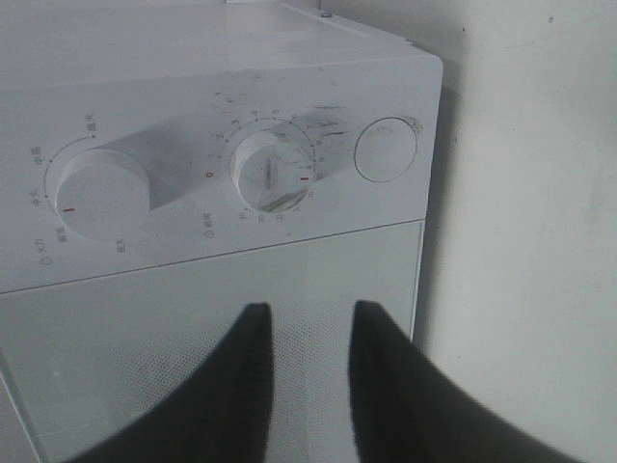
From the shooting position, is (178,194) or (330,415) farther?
(330,415)

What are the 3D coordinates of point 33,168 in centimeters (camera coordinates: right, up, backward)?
(-11.7, 1.9, -20.7)

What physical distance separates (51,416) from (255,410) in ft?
0.748

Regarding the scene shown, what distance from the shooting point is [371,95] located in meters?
0.236

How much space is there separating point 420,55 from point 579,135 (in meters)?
0.085

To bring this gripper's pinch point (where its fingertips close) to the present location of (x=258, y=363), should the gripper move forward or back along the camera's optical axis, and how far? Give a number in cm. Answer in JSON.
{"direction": "back", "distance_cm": 2.5}

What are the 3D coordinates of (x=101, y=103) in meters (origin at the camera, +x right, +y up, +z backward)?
(-0.086, 0.046, -0.203)

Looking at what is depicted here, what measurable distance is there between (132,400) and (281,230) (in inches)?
5.20

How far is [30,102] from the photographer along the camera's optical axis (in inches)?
7.73

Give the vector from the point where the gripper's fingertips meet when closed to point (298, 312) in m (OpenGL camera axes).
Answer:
(-0.006, -0.028, -0.167)

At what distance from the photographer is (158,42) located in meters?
0.274

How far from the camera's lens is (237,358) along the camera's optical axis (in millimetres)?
89

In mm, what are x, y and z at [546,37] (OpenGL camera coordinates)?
(97, 71, -197)

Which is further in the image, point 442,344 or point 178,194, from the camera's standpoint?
point 442,344

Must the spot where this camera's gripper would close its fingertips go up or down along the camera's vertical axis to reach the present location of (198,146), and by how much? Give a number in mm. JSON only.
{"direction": "up", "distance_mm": 62}

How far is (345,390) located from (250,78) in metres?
0.219

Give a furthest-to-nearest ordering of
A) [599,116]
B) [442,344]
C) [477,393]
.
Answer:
[442,344], [477,393], [599,116]

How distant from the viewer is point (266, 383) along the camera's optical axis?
0.353 ft

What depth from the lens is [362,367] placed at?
10.1 centimetres

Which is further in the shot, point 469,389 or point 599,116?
point 469,389

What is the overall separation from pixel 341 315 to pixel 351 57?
0.153 meters

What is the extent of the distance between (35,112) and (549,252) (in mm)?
225

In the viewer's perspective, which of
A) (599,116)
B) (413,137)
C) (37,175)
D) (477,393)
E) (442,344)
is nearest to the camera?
(599,116)

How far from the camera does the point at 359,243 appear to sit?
0.905 feet

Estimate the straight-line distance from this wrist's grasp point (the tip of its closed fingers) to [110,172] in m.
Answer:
0.125

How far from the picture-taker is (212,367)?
85mm

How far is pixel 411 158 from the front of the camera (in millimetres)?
259
